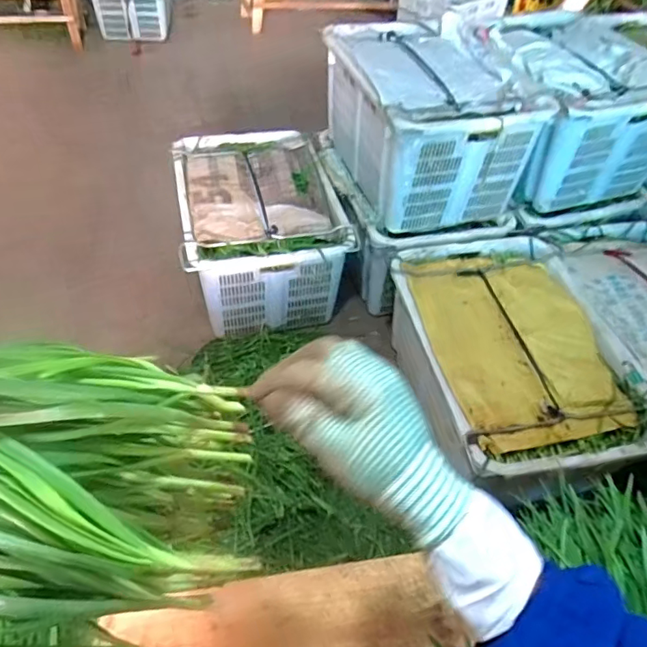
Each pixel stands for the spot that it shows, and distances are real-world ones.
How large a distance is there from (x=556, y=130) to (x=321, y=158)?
2.468 ft

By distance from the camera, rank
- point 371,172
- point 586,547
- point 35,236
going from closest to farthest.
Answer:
point 586,547
point 371,172
point 35,236

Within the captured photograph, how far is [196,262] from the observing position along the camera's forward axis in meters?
1.43

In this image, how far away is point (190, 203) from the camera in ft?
5.21

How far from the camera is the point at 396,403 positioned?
310mm

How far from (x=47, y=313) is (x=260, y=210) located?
0.84 meters

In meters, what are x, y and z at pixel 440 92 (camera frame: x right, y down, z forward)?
(0.313, -0.617, 1.388)

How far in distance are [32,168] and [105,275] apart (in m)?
0.86

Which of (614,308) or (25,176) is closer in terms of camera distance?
(614,308)

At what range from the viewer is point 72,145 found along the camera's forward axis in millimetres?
2556

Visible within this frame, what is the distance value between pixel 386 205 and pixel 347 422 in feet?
4.30

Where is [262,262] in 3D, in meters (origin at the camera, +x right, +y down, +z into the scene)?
(-0.173, -0.173, 1.476)

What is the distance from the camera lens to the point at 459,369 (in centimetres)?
121.5

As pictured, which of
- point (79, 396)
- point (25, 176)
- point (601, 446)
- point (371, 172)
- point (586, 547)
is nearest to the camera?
point (79, 396)

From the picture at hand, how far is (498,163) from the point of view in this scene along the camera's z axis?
145.4 centimetres

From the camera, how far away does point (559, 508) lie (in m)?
0.77

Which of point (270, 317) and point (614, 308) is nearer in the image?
point (614, 308)

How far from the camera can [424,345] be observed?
1.31 m

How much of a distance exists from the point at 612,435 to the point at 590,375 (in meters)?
0.15

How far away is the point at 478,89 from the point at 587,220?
608mm

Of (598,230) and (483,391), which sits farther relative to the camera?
(598,230)

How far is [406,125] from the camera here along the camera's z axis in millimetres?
1250

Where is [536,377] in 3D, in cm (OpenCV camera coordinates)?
(51.2, 12.9, 125.2)
